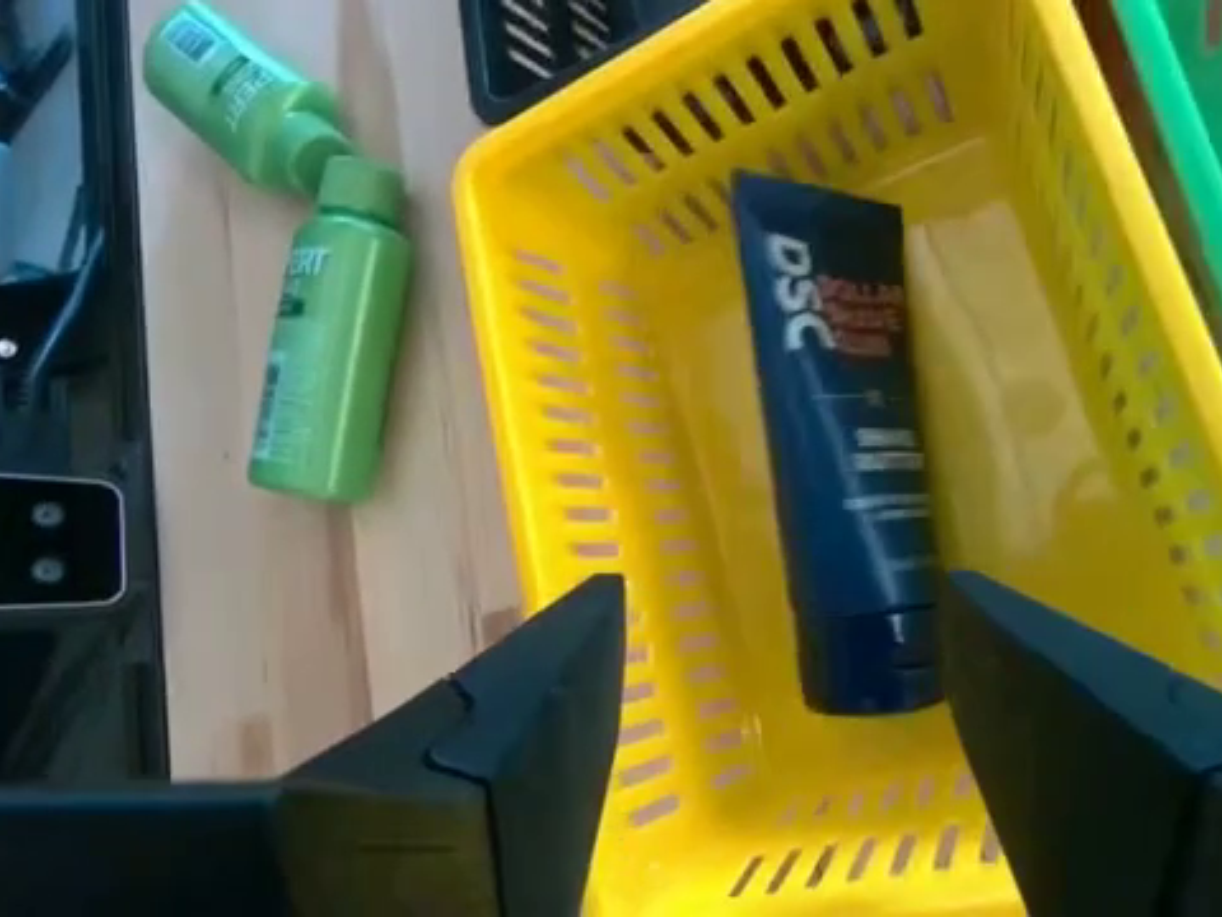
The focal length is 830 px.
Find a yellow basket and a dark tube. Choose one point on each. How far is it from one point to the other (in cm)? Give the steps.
Yellow basket: at (553, 189), depth ≈ 17.1 cm
Dark tube: at (854, 472), depth ≈ 15.1 cm
Offset across the image ≈ 8.3 cm
Depth offset = 17.1 − 15.1 = 2.0 cm
Total distance = √(offset across the image² + depth offset²) = √(8.3² + 2.0²) = 8.5 cm
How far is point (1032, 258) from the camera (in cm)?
16.8
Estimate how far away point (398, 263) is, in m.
0.238
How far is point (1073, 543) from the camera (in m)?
0.160
